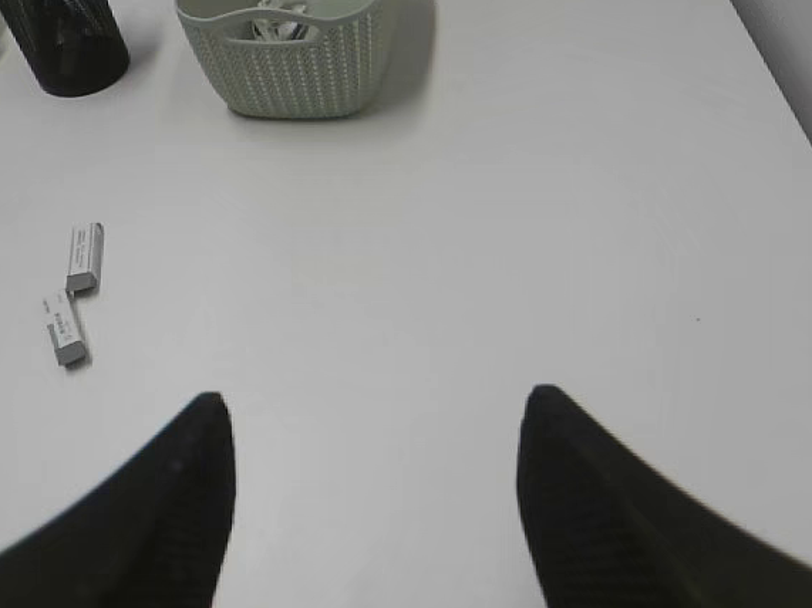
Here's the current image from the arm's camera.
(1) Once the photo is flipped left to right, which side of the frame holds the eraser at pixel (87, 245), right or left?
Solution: right
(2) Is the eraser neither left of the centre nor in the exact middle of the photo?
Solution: no
